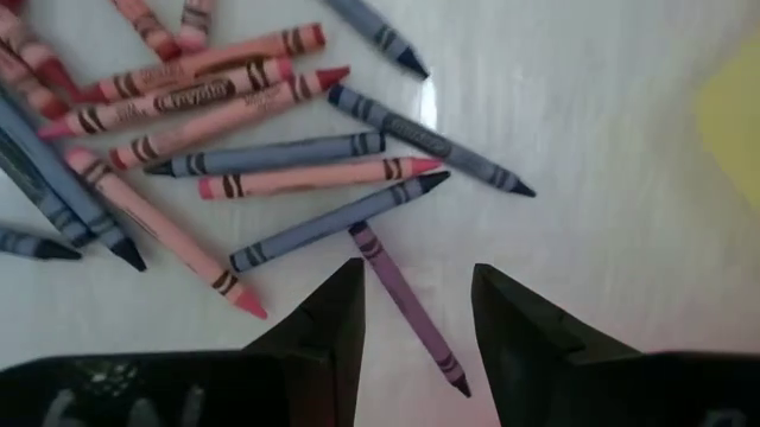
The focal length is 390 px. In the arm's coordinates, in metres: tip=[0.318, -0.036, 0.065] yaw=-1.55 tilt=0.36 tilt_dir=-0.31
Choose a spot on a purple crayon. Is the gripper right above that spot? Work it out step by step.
Purple crayon: pixel (407, 307)
Spot straight below the gripper: (400, 264)
Gap right in the picture ≈ 0.003 m
Gap up in the picture ≈ -0.016 m
Picture right, in the arm's axes = (cos(yaw), sin(yaw)) = (cos(-1.55), sin(-1.55)) = (0.021, -1.000)
Picture up, in the arm's axes = (-sin(yaw), cos(yaw)) = (1.000, 0.021)
Move = gap right × picture right + gap up × picture up = 0.003 × (0.021, -1.000) + (-0.016) × (1.000, 0.021) = (-0.016, -0.003) m
New position = tip + move = (0.318, -0.036) + (-0.016, -0.003) = (0.302, -0.039) m
Length of the move = √((-0.016)² + (-0.003)²) = 0.016 m
Lined up (within 0.02 m)? 0.016 < 0.02, so yes
